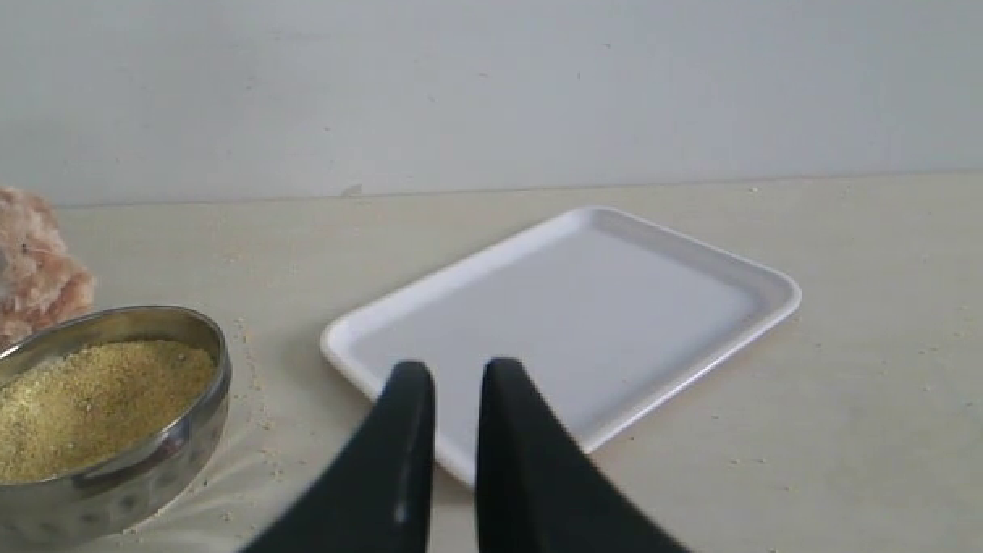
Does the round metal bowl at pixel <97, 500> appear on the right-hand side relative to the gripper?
no
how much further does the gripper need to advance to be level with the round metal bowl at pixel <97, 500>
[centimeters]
18.1 cm
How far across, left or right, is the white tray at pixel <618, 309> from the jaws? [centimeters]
right: 10.5 cm
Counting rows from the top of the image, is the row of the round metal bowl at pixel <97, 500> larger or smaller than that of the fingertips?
larger
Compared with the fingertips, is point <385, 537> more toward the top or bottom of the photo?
bottom
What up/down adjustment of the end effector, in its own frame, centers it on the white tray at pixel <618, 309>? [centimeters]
down: 17.2 cm
